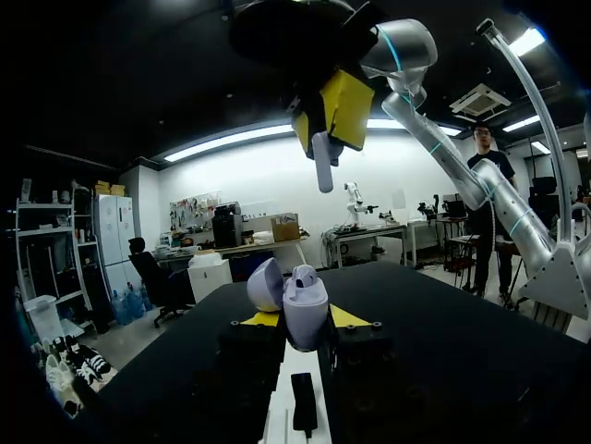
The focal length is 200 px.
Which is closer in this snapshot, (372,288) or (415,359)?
(415,359)

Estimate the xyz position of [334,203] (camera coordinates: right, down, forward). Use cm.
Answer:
(41.4, -48.2, 310.9)

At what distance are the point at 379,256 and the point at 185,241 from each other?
10.893 ft

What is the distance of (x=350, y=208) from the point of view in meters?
2.82

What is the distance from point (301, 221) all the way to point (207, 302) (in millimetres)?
2630

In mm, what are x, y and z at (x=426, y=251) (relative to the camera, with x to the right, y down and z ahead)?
(2156, 335, 3123)

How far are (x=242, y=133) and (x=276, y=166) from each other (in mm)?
812

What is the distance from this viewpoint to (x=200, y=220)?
3062mm

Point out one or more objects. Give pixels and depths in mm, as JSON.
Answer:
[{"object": "open case", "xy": [305, 314], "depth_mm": 82}, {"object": "small white earbud", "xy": [322, 166], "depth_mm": 90}]

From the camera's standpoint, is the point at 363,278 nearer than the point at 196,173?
Yes

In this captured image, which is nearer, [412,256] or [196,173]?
[412,256]

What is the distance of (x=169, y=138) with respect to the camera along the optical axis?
2.57 metres

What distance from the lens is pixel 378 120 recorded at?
8.780 ft

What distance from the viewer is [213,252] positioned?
7.746ft

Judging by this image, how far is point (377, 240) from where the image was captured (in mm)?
3201

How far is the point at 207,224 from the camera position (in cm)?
306.0

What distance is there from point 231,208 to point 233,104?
69.54 inches

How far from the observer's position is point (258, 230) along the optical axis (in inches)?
120.84
